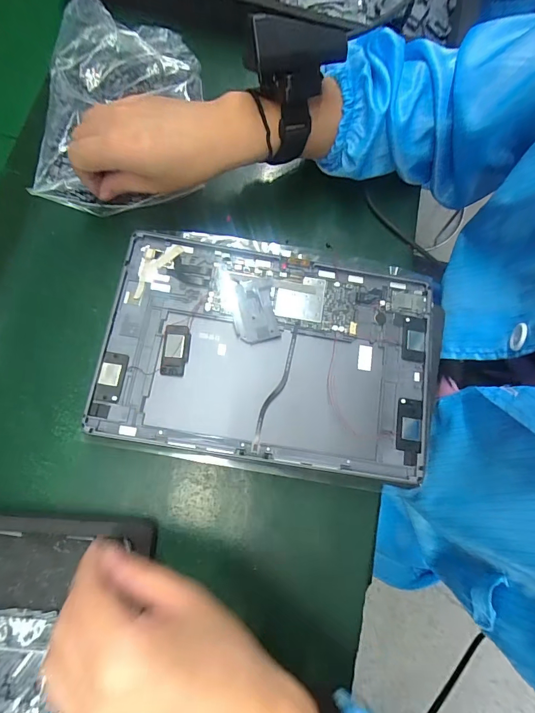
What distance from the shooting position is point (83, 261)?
335 mm

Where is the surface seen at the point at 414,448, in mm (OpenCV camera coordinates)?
(113, 71, 289)

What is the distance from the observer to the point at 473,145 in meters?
0.29

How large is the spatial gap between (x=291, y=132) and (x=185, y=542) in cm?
32.8

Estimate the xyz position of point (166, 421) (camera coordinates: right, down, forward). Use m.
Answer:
(-0.076, 0.049, 0.284)

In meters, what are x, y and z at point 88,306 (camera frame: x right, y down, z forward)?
(-0.154, -0.043, 0.325)

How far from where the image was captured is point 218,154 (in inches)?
11.48

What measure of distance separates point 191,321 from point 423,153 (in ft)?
0.82

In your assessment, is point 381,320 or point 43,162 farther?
point 43,162

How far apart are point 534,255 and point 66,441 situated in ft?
1.23

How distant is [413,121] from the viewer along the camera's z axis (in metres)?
0.32

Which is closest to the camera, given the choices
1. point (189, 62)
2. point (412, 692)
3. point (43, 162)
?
point (43, 162)

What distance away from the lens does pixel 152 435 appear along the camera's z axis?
0.918ft

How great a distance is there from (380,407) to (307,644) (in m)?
0.18

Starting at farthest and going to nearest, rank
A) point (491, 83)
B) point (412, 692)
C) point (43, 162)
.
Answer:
1. point (412, 692)
2. point (43, 162)
3. point (491, 83)

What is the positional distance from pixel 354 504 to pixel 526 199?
251mm

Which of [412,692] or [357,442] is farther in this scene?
[412,692]

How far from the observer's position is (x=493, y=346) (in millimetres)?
289

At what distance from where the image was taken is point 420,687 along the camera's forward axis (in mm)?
877

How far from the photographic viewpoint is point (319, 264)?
0.32 meters

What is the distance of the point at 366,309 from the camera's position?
31.6cm

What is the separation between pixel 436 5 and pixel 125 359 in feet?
1.65
